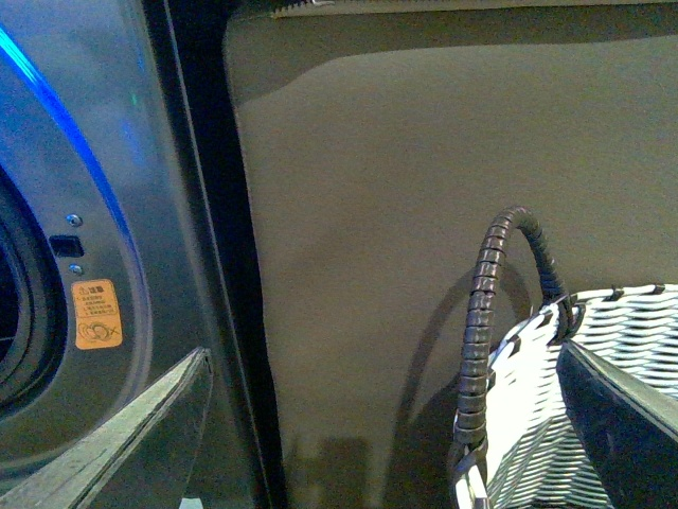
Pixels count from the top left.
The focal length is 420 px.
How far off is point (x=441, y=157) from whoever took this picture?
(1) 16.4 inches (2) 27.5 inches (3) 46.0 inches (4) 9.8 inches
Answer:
(4) 9.8 inches
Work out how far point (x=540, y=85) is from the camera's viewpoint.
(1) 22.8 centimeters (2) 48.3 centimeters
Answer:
(1) 22.8 centimeters
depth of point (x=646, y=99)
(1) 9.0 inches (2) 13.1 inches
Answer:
(1) 9.0 inches
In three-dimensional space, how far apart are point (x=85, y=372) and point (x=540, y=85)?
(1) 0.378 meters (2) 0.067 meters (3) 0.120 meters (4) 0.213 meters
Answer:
(1) 0.378 meters
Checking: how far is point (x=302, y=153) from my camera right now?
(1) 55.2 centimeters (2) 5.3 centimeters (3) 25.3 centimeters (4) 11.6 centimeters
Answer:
(3) 25.3 centimeters
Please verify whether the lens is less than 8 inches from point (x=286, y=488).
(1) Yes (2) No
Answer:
(2) No
